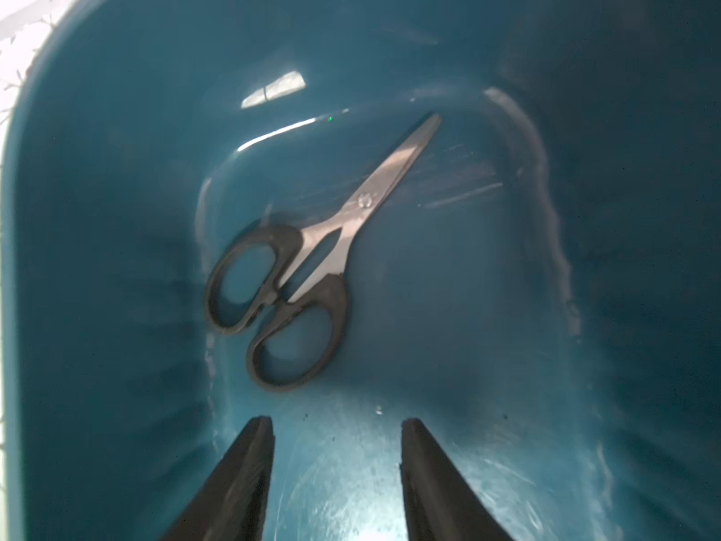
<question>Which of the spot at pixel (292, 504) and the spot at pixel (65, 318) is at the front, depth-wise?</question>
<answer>The spot at pixel (65, 318) is closer.</answer>
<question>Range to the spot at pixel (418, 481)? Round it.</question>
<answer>About 0.08 m from the camera.</answer>
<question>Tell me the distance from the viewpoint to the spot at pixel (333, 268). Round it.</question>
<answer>It's roughly 0.12 m from the lens.</answer>
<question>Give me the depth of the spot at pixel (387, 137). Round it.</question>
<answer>About 0.12 m from the camera.</answer>
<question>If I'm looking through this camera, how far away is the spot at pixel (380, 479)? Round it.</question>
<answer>Maybe 0.12 m.</answer>
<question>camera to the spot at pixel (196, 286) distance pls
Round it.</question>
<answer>It's roughly 0.13 m from the lens.</answer>
